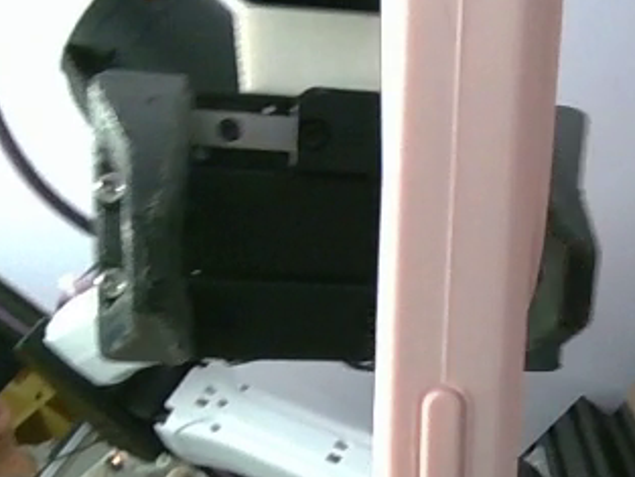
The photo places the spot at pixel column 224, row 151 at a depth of 20.7 centimetres.
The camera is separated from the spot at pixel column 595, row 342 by 74.0 centimetres.
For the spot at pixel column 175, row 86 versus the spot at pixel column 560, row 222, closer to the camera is the spot at pixel column 560, row 222.
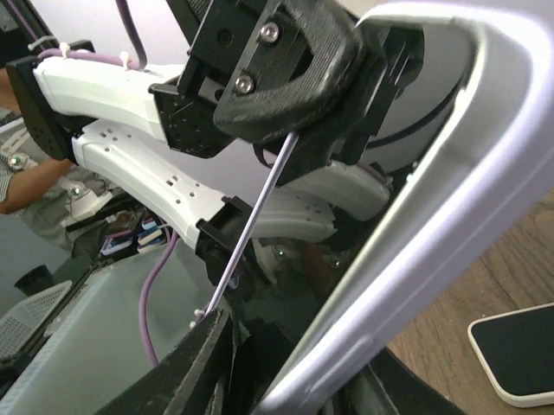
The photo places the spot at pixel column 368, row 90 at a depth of 8.5 centimetres.
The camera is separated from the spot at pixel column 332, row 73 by 9.0 centimetres.
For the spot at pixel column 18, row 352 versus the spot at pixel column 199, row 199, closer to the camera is the spot at pixel column 199, row 199.
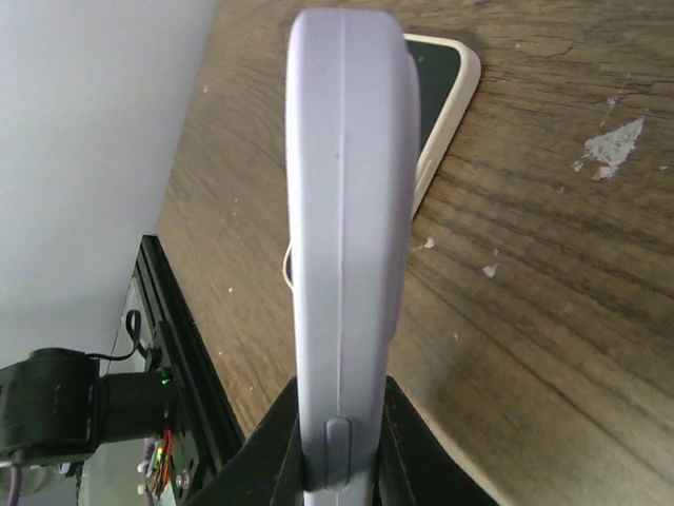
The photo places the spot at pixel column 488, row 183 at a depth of 16.6 centimetres.
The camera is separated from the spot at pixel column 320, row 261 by 4.3 centimetres.
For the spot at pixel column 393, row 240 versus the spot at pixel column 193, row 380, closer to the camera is the spot at pixel column 393, row 240.
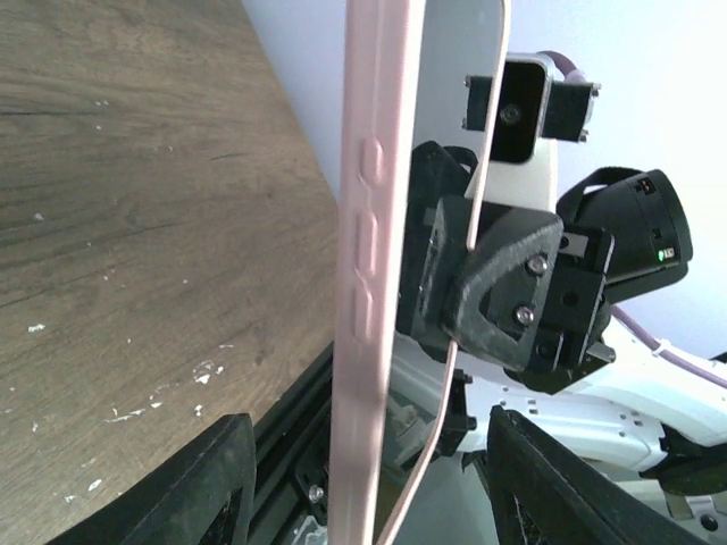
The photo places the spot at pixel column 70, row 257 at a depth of 31.0 centimetres.
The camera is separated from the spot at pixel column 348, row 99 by 7.0 centimetres.
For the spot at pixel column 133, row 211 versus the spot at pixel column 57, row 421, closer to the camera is the spot at pixel column 57, row 421.
